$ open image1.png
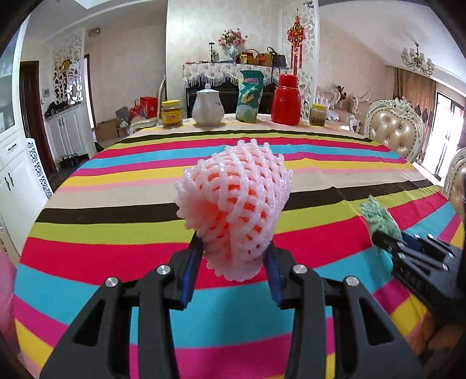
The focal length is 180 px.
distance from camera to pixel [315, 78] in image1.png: 1.78 m.
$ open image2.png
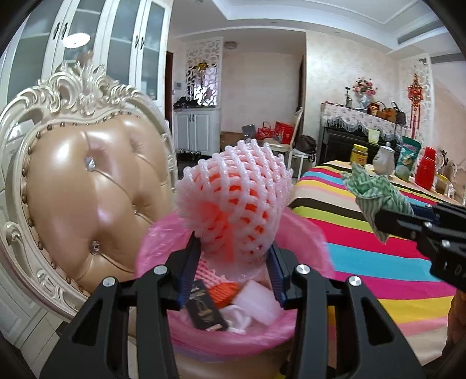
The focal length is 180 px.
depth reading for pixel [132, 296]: 0.06 m.
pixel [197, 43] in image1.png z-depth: 1.86 m.
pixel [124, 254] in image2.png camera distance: 0.26 m.
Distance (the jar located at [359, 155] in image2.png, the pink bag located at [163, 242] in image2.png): 0.89 m.
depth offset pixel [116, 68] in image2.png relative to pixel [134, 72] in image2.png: -0.19 m.
